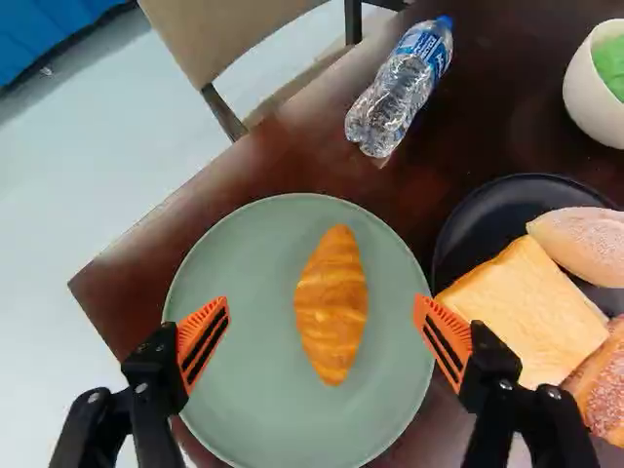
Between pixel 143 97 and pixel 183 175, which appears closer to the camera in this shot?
pixel 183 175

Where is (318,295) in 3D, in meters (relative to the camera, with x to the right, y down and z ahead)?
(-0.002, 0.045, 0.199)

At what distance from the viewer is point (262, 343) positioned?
0.746 feet

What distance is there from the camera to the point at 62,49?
49.57 inches

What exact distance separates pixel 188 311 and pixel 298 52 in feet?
4.671

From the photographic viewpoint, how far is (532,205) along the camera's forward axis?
0.838ft

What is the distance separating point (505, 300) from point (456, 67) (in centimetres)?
30.9

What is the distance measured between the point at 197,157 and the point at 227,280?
1062 mm

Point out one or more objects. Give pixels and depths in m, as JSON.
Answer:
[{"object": "bread slice", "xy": [522, 312], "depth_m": 0.200}]

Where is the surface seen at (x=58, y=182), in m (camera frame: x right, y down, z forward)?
(-1.241, -0.286, 1.076)

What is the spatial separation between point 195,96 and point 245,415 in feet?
4.630

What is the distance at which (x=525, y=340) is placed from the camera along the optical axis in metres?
0.195

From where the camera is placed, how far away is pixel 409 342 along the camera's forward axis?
0.221 meters

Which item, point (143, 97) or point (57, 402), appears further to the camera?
point (143, 97)

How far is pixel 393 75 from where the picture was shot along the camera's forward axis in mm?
239

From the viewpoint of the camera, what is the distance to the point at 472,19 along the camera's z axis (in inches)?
13.04

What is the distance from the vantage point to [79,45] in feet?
4.131

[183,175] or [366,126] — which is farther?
[183,175]
